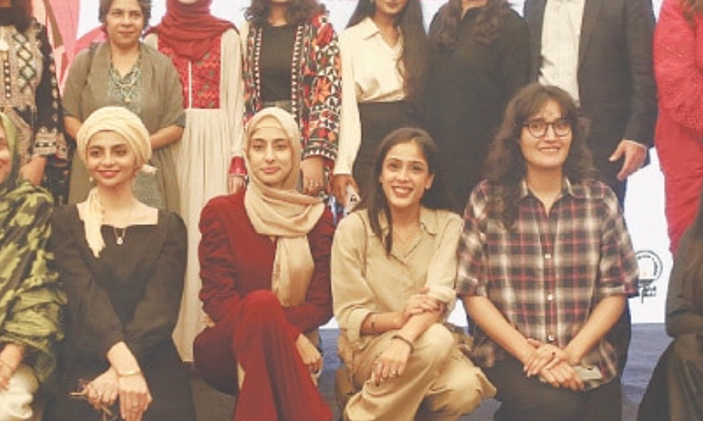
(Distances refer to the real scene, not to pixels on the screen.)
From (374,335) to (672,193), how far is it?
1220 mm

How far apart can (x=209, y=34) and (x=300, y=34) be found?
36 cm

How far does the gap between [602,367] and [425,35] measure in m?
1.29

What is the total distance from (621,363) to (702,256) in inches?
21.0

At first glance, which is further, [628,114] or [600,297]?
[628,114]

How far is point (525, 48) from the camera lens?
3620 millimetres

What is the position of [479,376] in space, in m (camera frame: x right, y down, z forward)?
(0.33, 0.43, 2.93)

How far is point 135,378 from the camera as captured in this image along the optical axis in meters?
2.64

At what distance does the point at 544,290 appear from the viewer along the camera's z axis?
293 centimetres

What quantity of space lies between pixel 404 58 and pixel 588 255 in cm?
103

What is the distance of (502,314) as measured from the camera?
2.96m

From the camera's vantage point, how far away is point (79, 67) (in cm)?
365

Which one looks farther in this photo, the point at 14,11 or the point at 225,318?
the point at 14,11

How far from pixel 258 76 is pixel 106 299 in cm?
118

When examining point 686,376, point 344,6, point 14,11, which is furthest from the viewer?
point 344,6

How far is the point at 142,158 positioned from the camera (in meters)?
2.92

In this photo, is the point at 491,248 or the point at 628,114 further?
the point at 628,114

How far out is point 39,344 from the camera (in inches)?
109

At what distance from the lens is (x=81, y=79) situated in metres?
3.64

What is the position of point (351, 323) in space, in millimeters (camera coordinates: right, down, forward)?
(-1, 300, 2944)

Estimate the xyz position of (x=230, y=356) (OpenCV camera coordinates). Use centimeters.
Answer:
(-32, 39, 292)

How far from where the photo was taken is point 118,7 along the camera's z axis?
141 inches

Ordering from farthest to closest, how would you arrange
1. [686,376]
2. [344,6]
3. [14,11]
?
[344,6], [14,11], [686,376]
